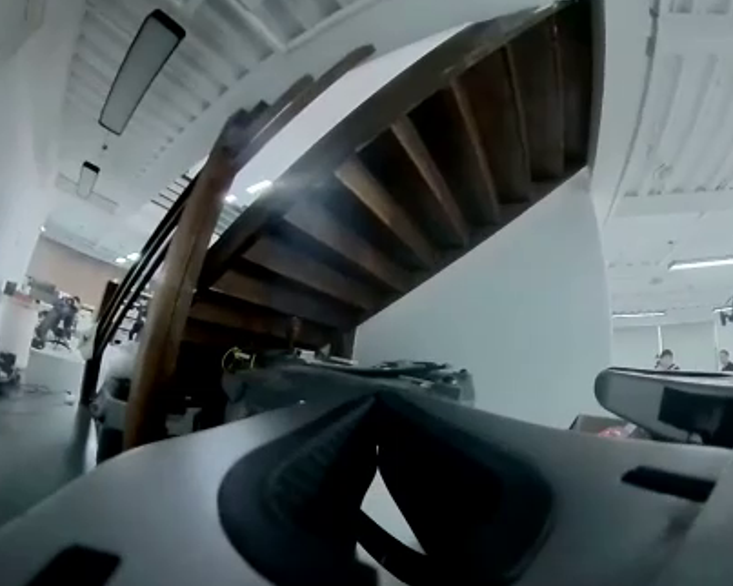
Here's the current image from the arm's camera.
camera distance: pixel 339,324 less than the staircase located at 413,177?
no

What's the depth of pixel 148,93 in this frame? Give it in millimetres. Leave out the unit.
1576

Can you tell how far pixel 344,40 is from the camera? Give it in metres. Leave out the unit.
1.00

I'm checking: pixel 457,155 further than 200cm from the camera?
no

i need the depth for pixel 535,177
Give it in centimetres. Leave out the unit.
173

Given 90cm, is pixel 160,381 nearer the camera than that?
no

